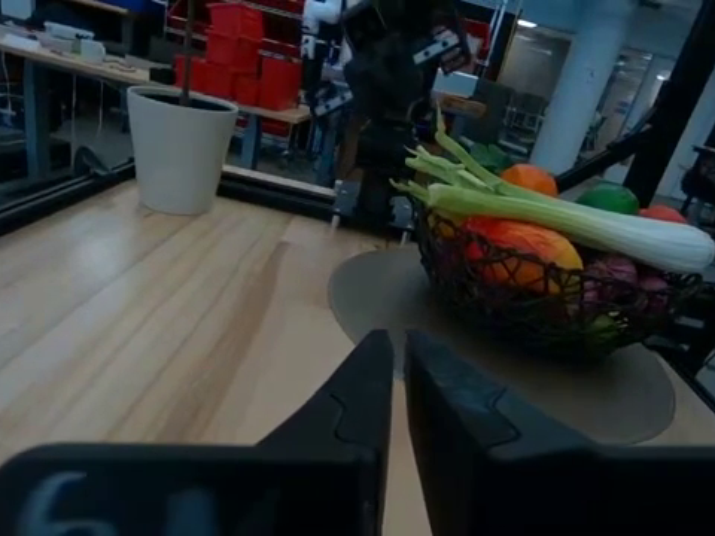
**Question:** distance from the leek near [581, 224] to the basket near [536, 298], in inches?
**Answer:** Somewhere around 3.5in.

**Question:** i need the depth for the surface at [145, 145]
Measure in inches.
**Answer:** Roughly 23.0in.

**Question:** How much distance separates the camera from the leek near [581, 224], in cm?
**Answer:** It's 45.6cm away.

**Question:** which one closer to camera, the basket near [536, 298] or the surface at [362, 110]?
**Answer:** The basket near [536, 298] sits closer.

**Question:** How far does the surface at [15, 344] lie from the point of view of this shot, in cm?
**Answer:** I'd estimate 33.8cm.

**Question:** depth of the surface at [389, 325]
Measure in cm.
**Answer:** 48.2cm.

